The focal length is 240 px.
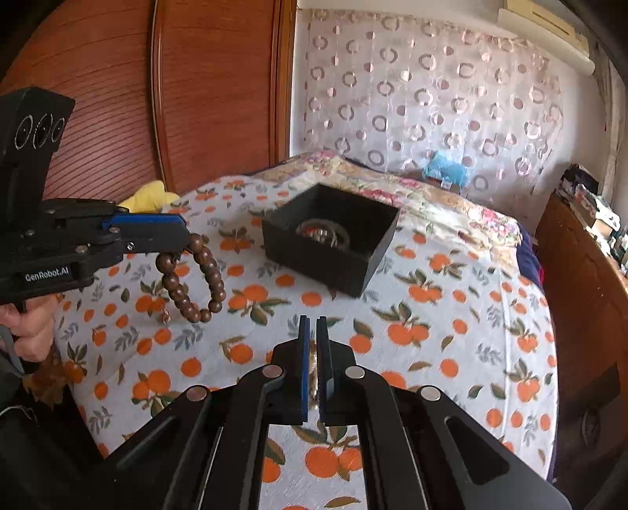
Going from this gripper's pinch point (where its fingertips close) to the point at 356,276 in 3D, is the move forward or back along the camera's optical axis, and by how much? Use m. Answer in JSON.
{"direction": "forward", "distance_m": 0.105}

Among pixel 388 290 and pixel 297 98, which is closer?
pixel 388 290

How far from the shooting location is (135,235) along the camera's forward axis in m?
0.108

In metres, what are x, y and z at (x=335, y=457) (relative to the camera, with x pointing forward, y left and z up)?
(0.136, -0.017, -0.142)

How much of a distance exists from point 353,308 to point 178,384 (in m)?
0.187

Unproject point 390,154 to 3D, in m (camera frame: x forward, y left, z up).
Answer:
(1.852, -0.670, 0.944)

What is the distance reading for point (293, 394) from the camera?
71 millimetres

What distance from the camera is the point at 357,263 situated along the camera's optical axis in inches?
8.79

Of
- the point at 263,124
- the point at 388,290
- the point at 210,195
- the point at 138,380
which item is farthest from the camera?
the point at 263,124

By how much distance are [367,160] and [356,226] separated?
6.290 feet

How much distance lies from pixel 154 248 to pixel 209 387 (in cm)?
12.5

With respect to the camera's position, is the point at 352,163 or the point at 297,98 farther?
the point at 297,98

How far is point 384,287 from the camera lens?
269 millimetres

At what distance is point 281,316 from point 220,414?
0.565ft

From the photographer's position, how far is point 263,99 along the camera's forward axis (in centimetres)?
106.0

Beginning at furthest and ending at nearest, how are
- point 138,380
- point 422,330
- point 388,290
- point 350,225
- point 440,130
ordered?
point 440,130 > point 350,225 > point 388,290 > point 422,330 > point 138,380

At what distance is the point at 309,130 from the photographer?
206.8cm

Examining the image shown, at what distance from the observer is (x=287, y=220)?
0.302 meters

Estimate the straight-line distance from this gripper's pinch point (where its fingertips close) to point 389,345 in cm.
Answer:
11.6

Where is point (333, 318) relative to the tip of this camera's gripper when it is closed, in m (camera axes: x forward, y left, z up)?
(0.106, -0.019, -0.017)

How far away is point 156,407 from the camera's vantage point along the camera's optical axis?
14.9 centimetres

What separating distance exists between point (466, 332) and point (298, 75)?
2418mm

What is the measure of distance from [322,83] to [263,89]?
3.429 ft

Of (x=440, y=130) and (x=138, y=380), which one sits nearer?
(x=138, y=380)

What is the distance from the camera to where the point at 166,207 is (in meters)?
0.393

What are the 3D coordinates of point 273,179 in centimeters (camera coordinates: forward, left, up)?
(108.1, 18.5, 40.2)

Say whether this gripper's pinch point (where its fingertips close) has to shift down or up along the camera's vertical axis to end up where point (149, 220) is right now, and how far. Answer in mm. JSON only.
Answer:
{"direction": "up", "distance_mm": 62}
